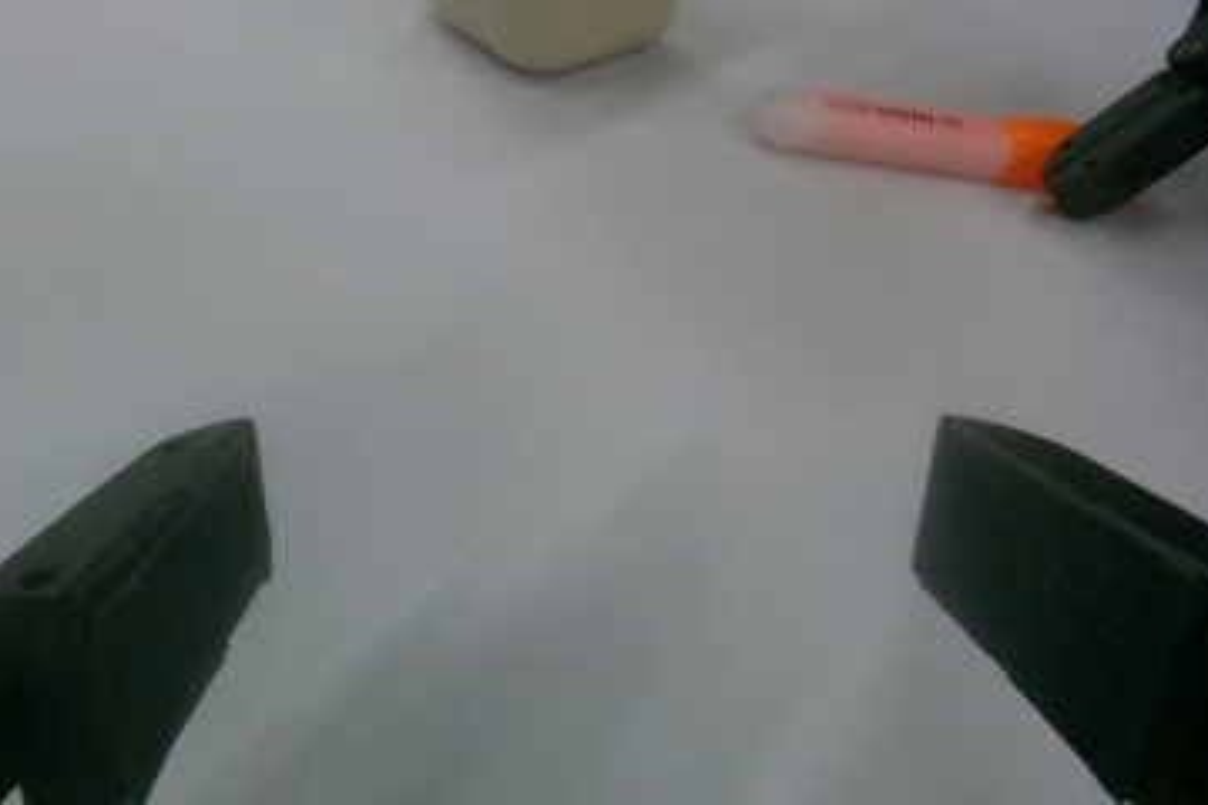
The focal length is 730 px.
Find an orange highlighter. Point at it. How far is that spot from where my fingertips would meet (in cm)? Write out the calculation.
Where the fingertips would meet: at (583, 451), depth ≈ 11.4 cm
Orange highlighter: at (813, 122), depth ≈ 23.5 cm
Ahead = object depth − fingertip depth = 23.5 − 11.4 = 12.1 cm
Right of the fingertips ≈ 8.5 cm
Down from the fingertips ≈ -9.9 cm
Distance = √(ahead² + right² + down²) = √(12.1² + 8.5² + (-9.9)²) = 17.8 cm
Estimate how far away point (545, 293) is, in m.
0.195
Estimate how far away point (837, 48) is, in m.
0.302
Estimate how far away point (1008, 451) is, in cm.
8.1
